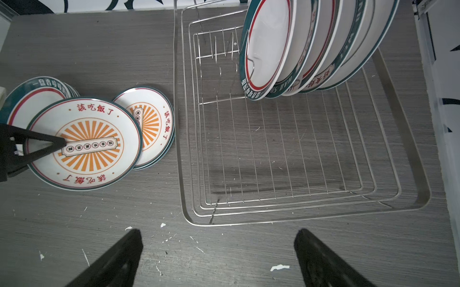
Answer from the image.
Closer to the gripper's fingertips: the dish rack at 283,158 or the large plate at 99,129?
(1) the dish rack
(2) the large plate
1
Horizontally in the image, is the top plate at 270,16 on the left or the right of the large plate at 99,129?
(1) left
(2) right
2
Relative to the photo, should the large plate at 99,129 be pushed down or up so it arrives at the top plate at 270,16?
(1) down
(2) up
2
